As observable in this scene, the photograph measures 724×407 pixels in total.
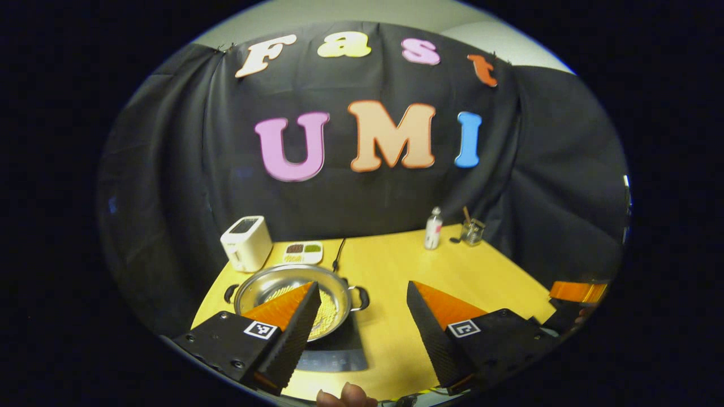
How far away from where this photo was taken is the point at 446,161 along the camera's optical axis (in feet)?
2.36

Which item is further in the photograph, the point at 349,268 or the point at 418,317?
the point at 349,268

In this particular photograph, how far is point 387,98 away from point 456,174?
49.2 centimetres

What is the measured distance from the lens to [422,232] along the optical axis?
85.8 cm

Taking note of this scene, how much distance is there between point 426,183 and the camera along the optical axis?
758 mm

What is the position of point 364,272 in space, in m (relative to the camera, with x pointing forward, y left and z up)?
(0.602, -0.008, -0.261)

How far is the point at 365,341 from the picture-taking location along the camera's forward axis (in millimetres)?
315

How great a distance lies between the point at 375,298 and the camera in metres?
0.47

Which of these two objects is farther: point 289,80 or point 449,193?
point 449,193

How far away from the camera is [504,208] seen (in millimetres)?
841

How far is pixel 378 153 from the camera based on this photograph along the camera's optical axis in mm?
680

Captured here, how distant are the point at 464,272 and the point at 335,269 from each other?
0.48 metres

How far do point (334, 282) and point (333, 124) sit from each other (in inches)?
24.37

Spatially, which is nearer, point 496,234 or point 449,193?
point 449,193

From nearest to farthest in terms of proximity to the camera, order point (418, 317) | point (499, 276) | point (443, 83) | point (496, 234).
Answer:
point (418, 317), point (499, 276), point (443, 83), point (496, 234)

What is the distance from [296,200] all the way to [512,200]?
114.9cm

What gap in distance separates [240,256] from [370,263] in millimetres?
486

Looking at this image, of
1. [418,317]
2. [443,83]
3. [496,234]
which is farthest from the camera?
[496,234]

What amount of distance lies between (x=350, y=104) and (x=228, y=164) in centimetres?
61.1

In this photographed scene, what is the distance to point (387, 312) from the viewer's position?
41.4 cm

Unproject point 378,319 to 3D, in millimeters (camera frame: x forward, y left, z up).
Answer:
(390, -41, -337)

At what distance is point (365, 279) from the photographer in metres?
0.56

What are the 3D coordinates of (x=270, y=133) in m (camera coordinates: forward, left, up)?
(0.619, 0.377, 0.343)
